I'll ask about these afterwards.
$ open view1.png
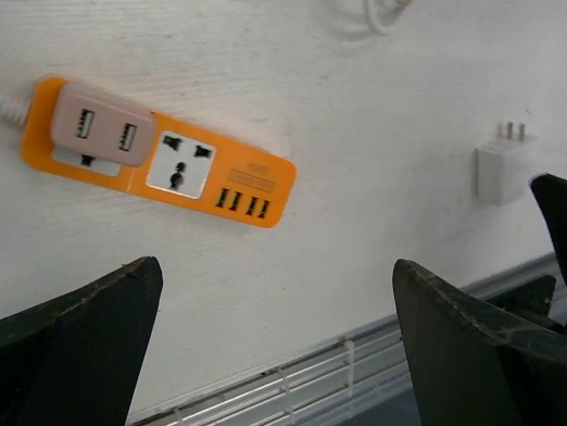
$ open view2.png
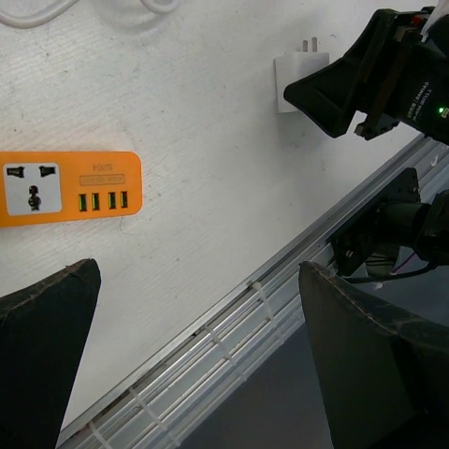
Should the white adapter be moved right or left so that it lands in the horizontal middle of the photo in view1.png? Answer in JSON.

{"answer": "left"}

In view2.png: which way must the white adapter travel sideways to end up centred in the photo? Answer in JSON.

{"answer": "left"}

